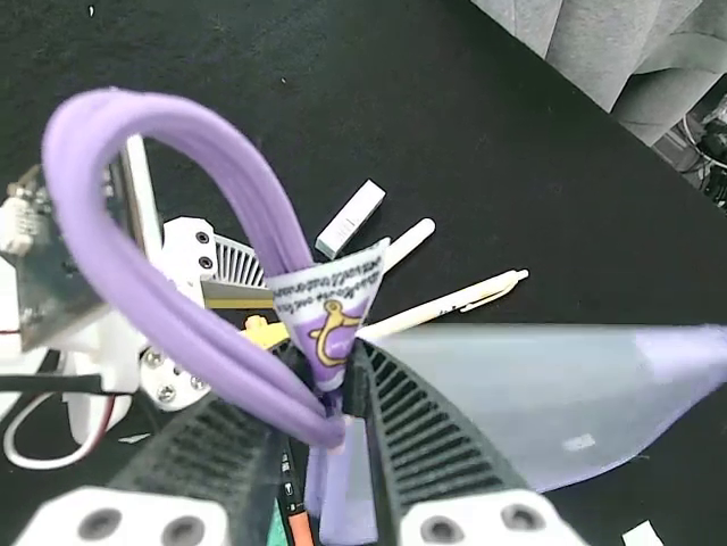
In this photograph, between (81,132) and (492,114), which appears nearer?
(81,132)

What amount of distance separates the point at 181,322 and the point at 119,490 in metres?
0.028

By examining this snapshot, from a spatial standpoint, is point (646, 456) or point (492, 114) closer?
point (646, 456)

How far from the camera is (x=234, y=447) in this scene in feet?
0.311

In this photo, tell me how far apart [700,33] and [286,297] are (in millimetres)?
718

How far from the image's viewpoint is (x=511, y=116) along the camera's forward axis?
418mm

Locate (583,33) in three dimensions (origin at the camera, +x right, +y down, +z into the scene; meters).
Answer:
(0.203, -0.209, 0.461)

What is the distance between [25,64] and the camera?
0.362m

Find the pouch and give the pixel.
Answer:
(545,388)

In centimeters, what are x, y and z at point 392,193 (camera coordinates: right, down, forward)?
(2.6, -5.4, 37.6)

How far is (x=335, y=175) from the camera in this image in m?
0.372

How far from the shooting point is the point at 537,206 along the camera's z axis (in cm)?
39.3

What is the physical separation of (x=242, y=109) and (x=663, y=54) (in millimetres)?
572

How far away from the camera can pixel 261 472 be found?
95 millimetres

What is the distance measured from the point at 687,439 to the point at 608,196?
0.184 metres

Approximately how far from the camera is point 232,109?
376 mm

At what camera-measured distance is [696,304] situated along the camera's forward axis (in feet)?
1.267

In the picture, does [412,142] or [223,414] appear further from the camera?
[412,142]
